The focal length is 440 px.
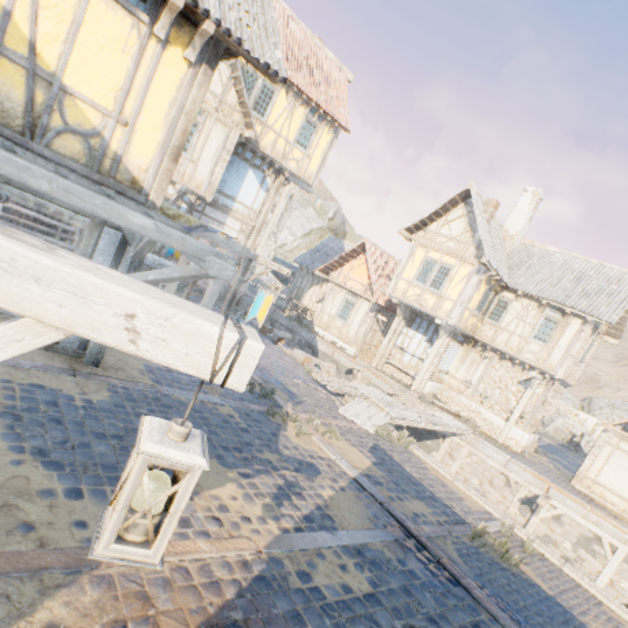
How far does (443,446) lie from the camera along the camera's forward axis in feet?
62.1

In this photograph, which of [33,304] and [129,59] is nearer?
[33,304]

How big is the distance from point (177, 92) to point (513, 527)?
1097 centimetres

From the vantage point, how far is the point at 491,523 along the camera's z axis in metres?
9.36

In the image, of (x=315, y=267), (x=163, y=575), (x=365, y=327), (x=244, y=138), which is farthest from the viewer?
(x=315, y=267)

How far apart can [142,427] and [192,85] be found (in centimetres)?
725

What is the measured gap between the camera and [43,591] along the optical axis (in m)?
3.35

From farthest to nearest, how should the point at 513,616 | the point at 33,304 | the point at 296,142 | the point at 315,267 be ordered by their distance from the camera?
1. the point at 315,267
2. the point at 296,142
3. the point at 513,616
4. the point at 33,304

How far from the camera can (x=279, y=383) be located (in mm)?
12479

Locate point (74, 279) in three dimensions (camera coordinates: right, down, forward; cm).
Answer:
(-72, -10, 136)

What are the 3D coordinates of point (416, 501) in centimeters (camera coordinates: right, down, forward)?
(213, 390, 864)

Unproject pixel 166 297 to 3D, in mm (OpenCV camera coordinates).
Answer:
(-519, -50, 1576)

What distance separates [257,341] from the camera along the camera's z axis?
1585mm

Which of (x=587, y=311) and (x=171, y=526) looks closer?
(x=171, y=526)

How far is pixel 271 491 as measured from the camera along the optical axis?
253 inches

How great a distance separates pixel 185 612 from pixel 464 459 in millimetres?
16897

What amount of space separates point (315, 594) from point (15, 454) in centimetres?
368

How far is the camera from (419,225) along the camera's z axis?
2195 centimetres

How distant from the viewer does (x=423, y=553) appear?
667cm

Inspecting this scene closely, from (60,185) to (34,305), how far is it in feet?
12.0

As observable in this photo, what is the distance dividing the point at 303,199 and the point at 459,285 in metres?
42.2

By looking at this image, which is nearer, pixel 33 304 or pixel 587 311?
pixel 33 304

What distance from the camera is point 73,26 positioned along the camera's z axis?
662 centimetres
